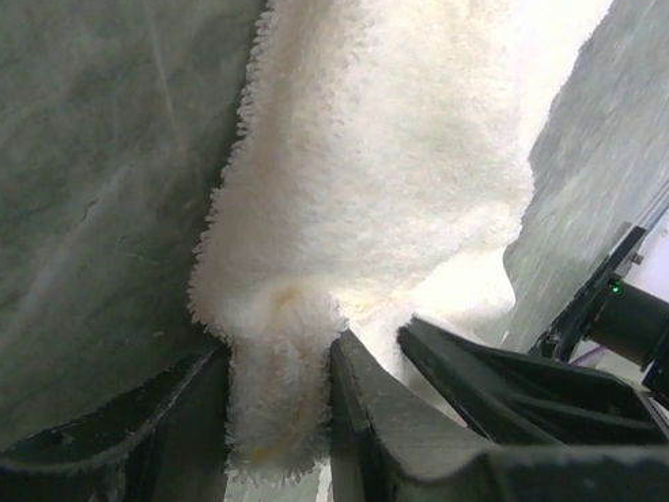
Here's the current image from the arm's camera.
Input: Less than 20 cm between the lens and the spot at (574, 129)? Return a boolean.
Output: False
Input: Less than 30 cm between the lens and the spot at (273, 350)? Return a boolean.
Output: True
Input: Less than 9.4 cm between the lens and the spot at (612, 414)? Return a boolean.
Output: False
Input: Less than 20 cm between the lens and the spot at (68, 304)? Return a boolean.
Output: True
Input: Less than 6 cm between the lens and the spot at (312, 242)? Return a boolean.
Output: False
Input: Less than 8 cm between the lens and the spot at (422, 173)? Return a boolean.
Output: False
